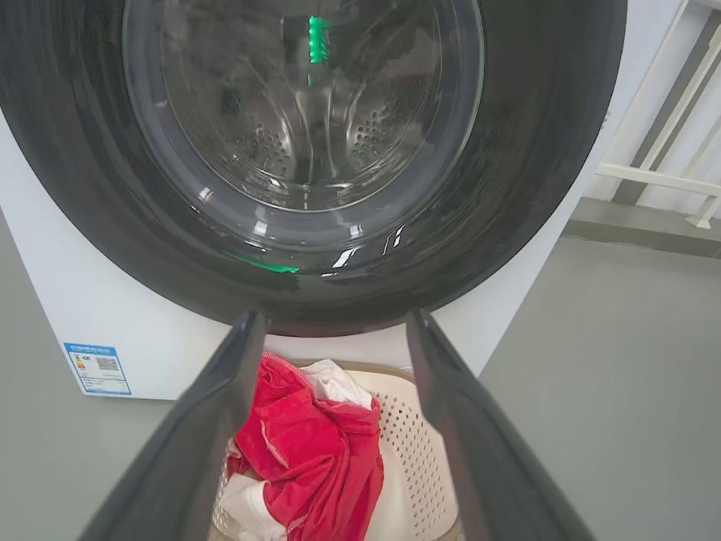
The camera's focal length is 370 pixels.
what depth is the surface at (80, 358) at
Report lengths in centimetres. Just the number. 49.5
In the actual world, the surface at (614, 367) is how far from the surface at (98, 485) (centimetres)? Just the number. 103.6
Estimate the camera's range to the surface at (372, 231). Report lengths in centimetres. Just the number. 41.9
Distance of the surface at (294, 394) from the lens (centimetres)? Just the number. 45.3
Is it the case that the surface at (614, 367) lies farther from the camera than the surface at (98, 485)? Yes.
